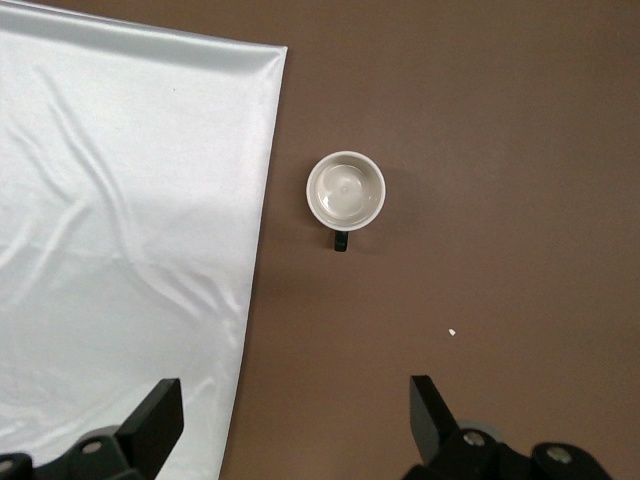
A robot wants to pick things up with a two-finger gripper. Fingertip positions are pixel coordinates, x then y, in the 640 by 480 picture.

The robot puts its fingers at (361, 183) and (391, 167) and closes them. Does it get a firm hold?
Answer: Yes

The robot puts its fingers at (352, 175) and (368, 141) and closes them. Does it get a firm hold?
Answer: Yes

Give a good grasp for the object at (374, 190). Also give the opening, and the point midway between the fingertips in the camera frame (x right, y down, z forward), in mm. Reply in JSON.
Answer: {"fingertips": [[334, 235], [339, 215]], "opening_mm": 27, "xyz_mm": [19, -21, 504]}

